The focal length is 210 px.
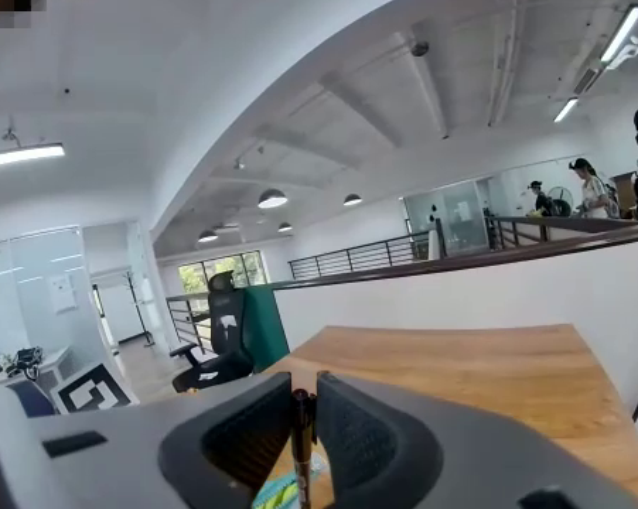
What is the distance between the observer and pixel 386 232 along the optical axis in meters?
5.696

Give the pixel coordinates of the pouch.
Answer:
[273, 508]

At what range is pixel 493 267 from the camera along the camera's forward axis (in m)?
0.596

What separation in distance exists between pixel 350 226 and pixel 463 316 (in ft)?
18.118

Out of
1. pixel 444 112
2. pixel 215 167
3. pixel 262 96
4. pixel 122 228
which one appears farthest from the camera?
pixel 444 112

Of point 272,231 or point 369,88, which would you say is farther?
point 272,231

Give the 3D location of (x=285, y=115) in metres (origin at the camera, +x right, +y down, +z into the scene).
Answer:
(-0.549, -2.388, 3.290)

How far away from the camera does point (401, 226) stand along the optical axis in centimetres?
560.6

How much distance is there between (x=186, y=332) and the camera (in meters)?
2.856

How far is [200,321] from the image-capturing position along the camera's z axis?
2637 millimetres

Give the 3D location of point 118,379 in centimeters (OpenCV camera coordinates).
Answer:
(-17.0, 10.5, 12.0)

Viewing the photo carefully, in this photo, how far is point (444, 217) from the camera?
528.6 cm

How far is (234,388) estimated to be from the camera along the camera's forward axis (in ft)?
0.267

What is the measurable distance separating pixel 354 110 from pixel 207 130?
3114mm

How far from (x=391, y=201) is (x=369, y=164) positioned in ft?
3.921

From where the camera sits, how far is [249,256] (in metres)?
5.674

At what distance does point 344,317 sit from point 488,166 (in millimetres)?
5638

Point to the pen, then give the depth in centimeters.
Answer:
(302, 453), 9.4 centimeters

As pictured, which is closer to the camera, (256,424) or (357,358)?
(256,424)
